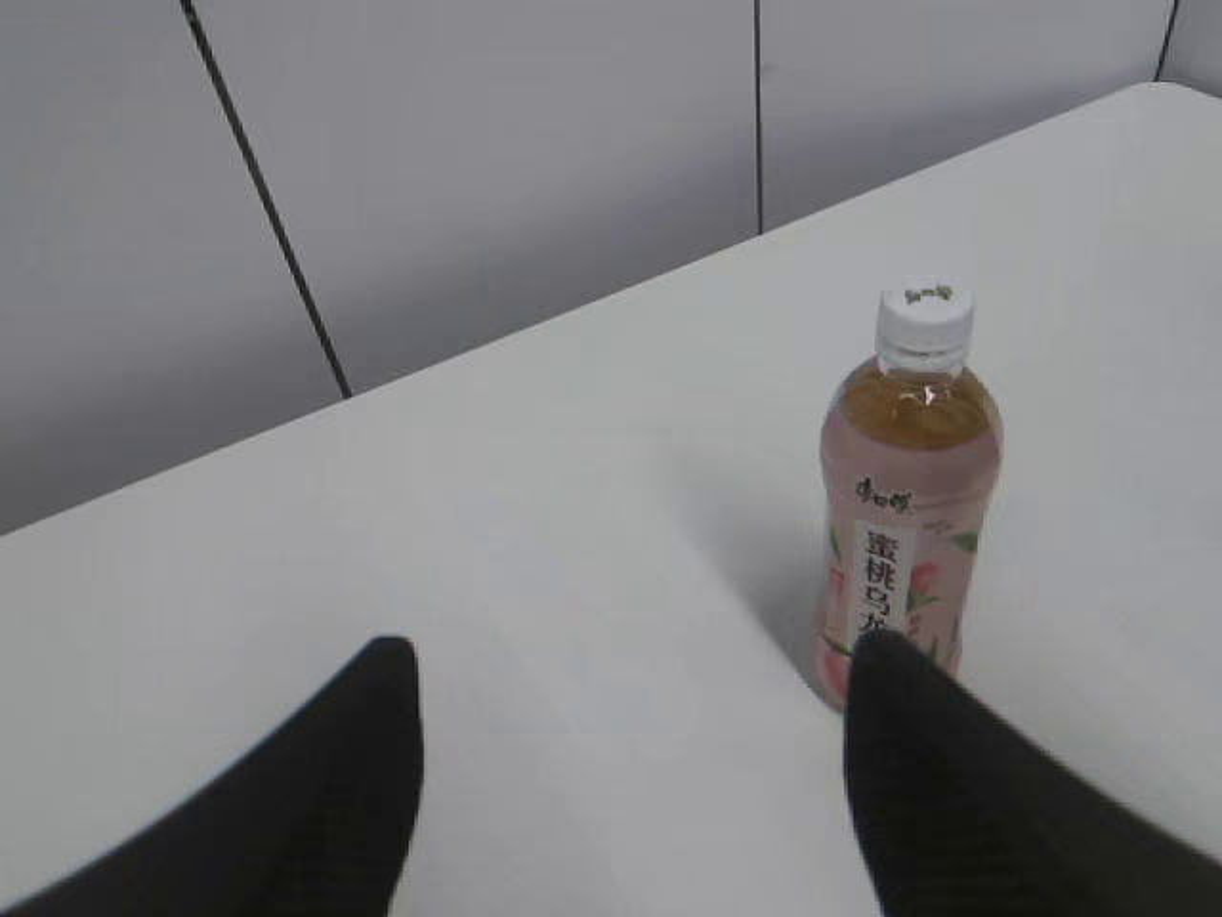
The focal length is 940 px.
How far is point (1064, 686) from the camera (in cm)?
43.4
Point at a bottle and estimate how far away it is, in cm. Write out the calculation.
Position in the image: (909, 509)
Edges: (826, 494), (990, 497)
Apparent size = sqrt((990 - 826)^2 + (497 - 494)^2) = 164 px
Actual size ≈ 5.8 cm
Depth = focal length * actual size / apparent size = 940 * 5.8 / 164 = 33.2 cm
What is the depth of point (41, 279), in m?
0.63
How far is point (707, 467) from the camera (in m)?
0.57
